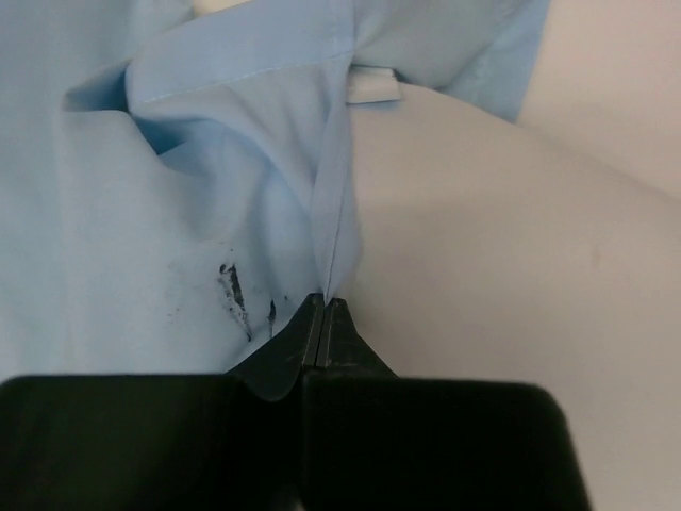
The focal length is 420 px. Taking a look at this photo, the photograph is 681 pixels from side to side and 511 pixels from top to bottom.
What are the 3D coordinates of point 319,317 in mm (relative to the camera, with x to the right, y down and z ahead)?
(-6, 16, 116)

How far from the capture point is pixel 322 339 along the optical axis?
0.100m

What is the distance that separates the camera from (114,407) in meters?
0.031

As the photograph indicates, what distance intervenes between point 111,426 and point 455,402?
0.085 feet

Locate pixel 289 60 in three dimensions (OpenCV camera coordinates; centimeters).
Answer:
(-2.3, -9.1, 18.7)

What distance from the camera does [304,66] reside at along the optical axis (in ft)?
0.616

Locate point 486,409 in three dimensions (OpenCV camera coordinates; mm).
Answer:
(11, 11, 32)

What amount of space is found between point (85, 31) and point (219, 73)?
0.150 m

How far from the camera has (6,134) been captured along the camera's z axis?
271 mm

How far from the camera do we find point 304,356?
0.089 m

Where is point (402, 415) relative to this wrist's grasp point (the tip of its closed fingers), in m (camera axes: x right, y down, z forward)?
(0.011, -0.005, -0.118)

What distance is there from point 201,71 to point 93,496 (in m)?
0.198

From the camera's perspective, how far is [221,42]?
0.617ft

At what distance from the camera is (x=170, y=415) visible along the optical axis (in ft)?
0.102

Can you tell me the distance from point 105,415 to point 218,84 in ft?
0.617

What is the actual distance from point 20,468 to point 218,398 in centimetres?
1.4

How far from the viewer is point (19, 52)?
26.7cm

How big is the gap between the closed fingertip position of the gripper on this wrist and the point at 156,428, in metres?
0.119

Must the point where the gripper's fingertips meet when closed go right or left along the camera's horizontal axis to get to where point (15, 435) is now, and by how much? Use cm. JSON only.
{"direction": "left", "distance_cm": 1.8}

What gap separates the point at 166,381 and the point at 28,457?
0.010 m

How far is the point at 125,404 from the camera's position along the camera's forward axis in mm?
32
